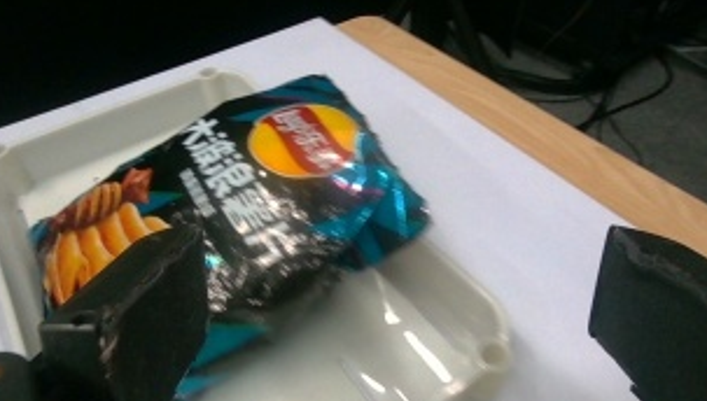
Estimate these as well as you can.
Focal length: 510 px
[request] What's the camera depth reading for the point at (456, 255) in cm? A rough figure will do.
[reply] From where the picture was taken, the point at (456, 255) is about 32 centimeters away.
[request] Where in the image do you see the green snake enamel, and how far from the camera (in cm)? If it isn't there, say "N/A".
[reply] N/A
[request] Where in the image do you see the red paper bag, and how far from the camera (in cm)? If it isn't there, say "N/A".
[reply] N/A
